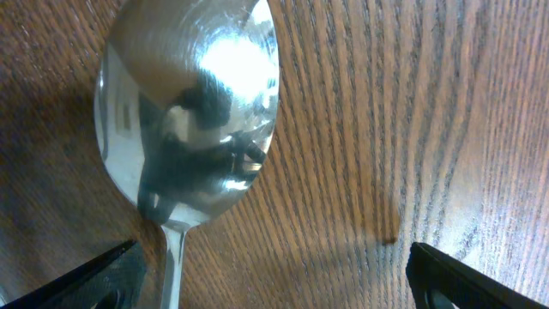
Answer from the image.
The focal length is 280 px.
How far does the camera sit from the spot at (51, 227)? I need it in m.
0.090 metres
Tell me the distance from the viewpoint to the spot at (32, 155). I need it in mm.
79 millimetres
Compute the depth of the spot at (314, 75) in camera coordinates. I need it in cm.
7.3 centimetres
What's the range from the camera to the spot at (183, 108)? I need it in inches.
2.6 inches
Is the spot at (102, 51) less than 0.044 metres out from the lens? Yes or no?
No
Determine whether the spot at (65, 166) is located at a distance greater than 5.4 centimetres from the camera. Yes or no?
Yes
